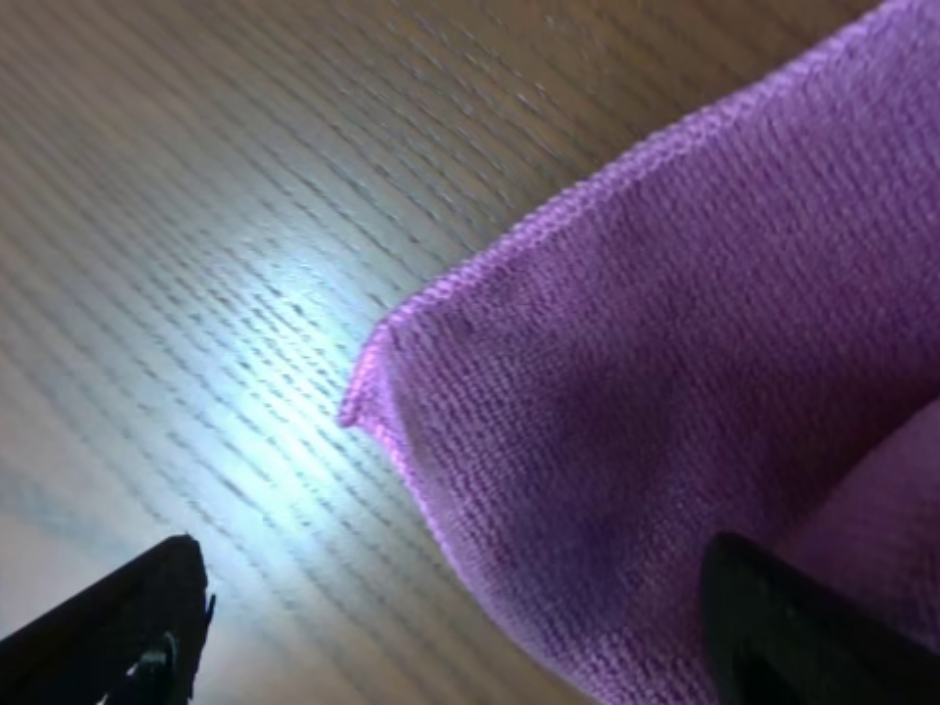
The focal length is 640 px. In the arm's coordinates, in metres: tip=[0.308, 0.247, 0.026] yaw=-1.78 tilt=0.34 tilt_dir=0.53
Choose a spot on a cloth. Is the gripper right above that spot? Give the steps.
Cloth: at (749, 351)
Where the gripper would land: (472, 519)
Gap right in the picture ≈ 0.046 m
Gap up in the picture ≈ 0.032 m
Picture right, in the arm's axes = (cos(yaw), sin(yaw)) = (cos(-1.78), sin(-1.78)) = (-0.208, -0.978)
Picture up, in the arm's axes = (-sin(yaw), cos(yaw)) = (0.978, -0.208)
Move = gap right × picture right + gap up × picture up = 0.046 × (-0.208, -0.978) + 0.032 × (0.978, -0.208) = (0.022, -0.052) m
Goal = tip + move = (0.308, 0.247) + (0.022, -0.052) = (0.330, 0.195) m
Length of the move = √(0.022² + (-0.052)²) = 0.056 m
Lined up (within 0.02 m)? 0.056 ≥ 0.02, so no
